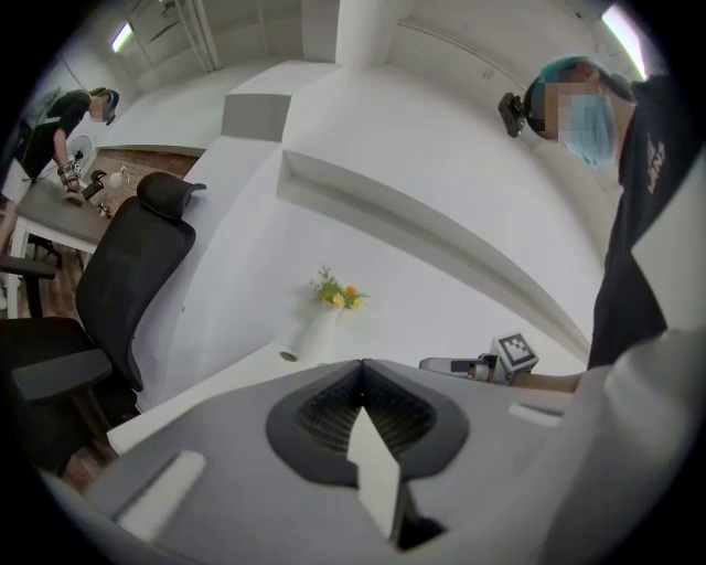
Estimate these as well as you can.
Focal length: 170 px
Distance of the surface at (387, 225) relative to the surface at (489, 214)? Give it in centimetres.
48.2
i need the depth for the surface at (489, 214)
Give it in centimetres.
60.9
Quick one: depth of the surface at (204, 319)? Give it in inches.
20.5
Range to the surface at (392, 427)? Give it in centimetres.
7.6
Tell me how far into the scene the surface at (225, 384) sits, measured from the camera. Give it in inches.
9.9
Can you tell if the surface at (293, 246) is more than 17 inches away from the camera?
yep
